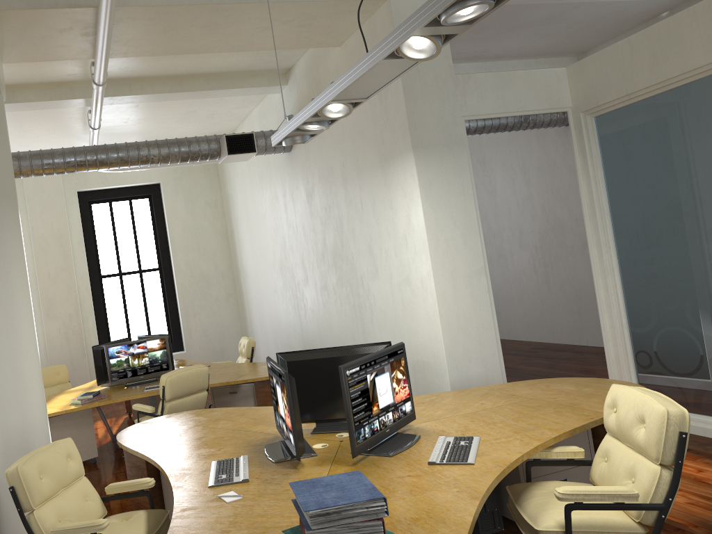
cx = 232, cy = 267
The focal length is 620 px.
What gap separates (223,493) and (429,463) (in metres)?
1.09

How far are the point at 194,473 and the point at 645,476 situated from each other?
2291mm

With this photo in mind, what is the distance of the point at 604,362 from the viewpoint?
844 cm

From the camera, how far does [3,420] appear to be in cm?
478

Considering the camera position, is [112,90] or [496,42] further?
[496,42]

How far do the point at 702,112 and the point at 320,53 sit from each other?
3682mm

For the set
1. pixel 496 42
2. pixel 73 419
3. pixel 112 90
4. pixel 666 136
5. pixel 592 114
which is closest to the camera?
pixel 666 136

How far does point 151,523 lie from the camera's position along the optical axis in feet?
11.9

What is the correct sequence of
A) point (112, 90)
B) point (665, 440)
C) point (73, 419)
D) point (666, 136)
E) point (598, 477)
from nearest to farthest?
1. point (665, 440)
2. point (598, 477)
3. point (666, 136)
4. point (73, 419)
5. point (112, 90)

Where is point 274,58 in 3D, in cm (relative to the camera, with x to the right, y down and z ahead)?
(51, -252, 745)

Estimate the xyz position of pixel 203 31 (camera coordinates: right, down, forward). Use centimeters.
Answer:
(-27, -215, 563)

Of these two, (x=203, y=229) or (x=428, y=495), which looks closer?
(x=428, y=495)

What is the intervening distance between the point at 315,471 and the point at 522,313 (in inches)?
361

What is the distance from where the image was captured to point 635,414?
2.94 metres

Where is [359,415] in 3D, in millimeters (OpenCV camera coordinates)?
(710, 830, 3448)

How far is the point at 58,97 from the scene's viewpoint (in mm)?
7375

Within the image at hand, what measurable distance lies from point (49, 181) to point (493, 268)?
27.8 feet

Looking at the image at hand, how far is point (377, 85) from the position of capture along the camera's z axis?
12.3 ft

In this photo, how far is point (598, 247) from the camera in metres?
5.87

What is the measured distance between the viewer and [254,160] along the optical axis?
988 cm

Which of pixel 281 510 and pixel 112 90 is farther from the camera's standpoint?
pixel 112 90

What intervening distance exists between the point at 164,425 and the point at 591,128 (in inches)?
189

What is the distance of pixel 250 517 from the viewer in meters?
2.87
